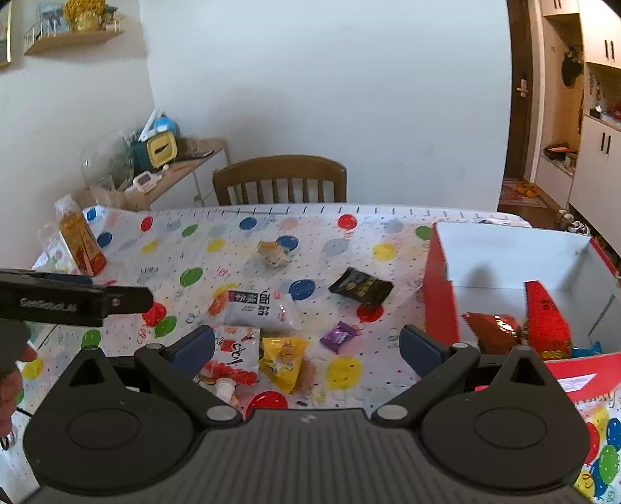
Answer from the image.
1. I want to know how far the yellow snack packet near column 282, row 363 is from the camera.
From the viewpoint of this photo, the yellow snack packet near column 282, row 363 is 29.9 cm away.
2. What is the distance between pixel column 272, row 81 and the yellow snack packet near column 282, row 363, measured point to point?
The Euclidean distance from pixel column 272, row 81 to the yellow snack packet near column 282, row 363 measures 113.2 cm.
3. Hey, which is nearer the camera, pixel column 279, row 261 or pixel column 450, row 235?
In the depth comparison of pixel column 279, row 261 and pixel column 450, row 235, the closer one is pixel column 450, row 235.
